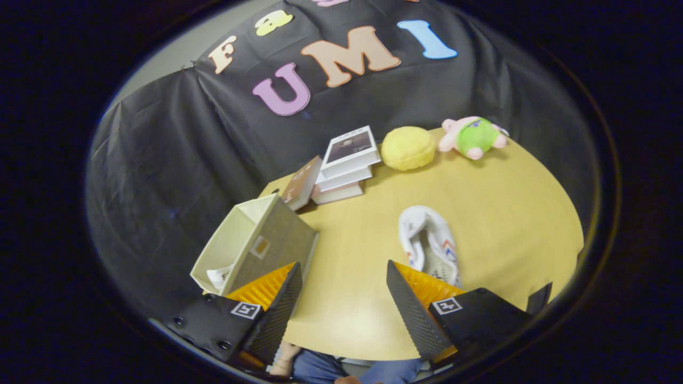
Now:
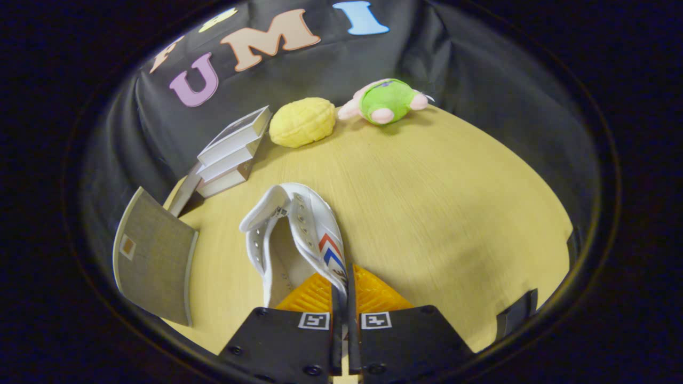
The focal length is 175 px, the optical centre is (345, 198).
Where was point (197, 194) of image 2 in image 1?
[311, 200]
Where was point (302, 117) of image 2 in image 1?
[415, 149]
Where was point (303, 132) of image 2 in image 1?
[414, 160]
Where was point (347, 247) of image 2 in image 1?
[456, 247]
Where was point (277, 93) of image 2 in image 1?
[367, 111]
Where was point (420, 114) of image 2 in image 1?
[497, 147]
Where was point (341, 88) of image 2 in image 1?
[426, 111]
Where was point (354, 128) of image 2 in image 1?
[449, 158]
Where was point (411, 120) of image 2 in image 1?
[492, 153]
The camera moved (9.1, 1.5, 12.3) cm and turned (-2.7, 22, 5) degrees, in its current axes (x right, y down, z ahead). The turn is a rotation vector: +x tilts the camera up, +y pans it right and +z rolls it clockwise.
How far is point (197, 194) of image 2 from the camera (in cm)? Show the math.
Match in image 1: (311, 200)
Lens distortion: too large to triangulate
Estimated depth ≈ 36.6 cm
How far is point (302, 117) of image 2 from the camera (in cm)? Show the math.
Match in image 1: (415, 149)
Lens distortion: too large to triangulate
Estimated depth ≈ 33.7 cm
